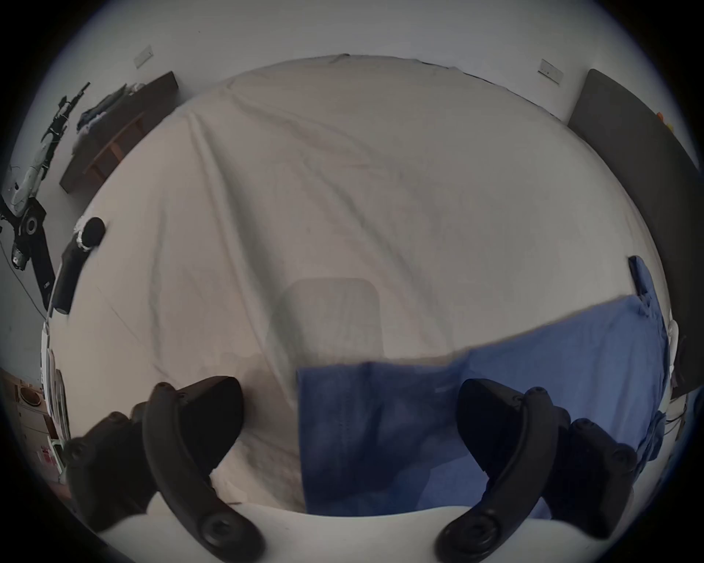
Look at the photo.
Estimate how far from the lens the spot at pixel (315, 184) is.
About 6.2 in.
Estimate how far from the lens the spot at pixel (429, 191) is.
About 6.1 in.
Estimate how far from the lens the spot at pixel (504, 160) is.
About 7.3 in.
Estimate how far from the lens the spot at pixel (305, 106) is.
About 9.7 in.
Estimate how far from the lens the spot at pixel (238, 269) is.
About 5.0 in.
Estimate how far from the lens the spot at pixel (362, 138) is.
About 7.5 in.
